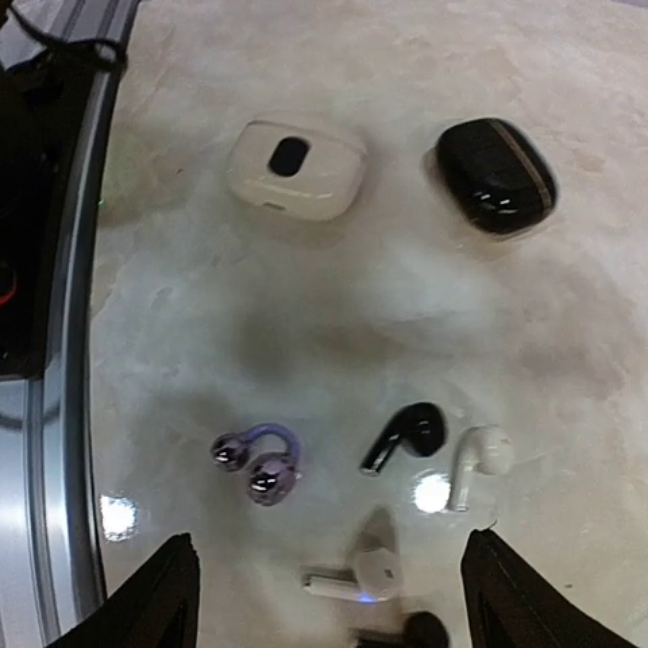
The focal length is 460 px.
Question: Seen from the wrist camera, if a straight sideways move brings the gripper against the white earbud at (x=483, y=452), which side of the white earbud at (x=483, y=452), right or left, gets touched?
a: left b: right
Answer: a

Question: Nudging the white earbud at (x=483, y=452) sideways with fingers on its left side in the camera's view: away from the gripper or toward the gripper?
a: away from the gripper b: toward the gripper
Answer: a

